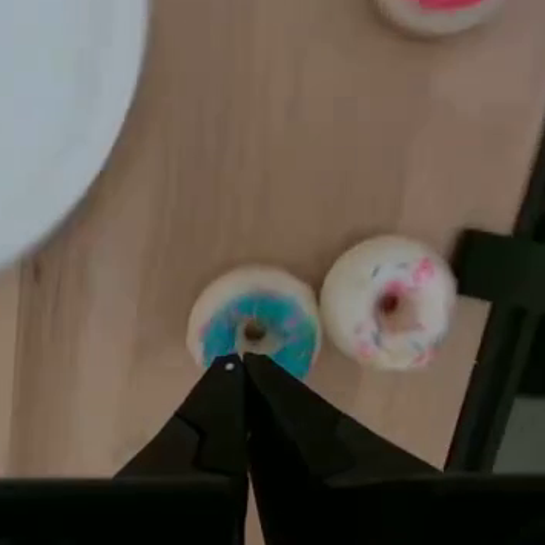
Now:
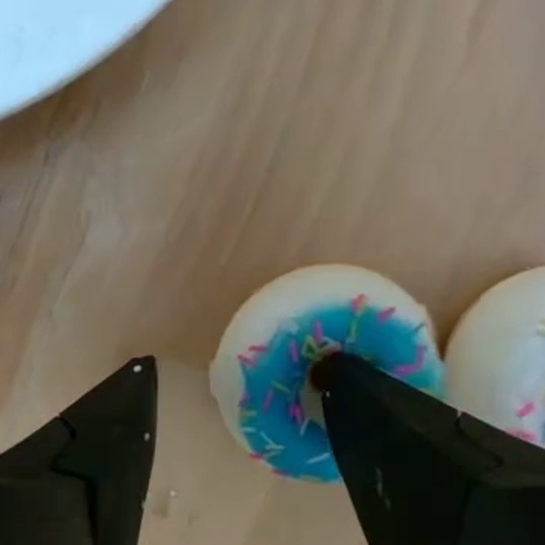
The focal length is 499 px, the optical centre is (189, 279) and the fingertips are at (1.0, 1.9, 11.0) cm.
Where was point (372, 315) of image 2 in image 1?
[267, 297]
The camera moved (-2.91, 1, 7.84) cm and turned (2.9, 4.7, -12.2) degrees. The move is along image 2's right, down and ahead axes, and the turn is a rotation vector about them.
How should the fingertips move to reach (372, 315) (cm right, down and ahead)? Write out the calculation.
In image 1: (267, 297)
Lens distortion: small
Without the rotation = (267, 297) rotated by (-2.9, -4.7, 12.2) degrees = (218, 334)
Disparity in x = 218 - 372 = -154 px
Pixels from centre = 218 - 189 = 29 px
Depth = (focal length * move right - pixels from centre * move ahead) / disparity = (499 * (-2.91) - 29 * 7.84) / (-154) = (-1452.09 - 227.36) / (-154) = -1679.45 / (-154) = 10.9 cm
Right of the camera = (x - centre x) * depth / focal length = (372 - 189) * 10.9 / 499 = 4.0 cm
Down from the camera = (y - centre y) * depth / focal length = (315 - 279) * 10.9 / 499 = 0.8 cm
Offset = (right, down, depth) - fingertips = (4.0, 0.8, 10.9) - (1.0, 1.9, 11.0) = (3.0, -1.1, -0.1) cm
Between the fingers? maybe
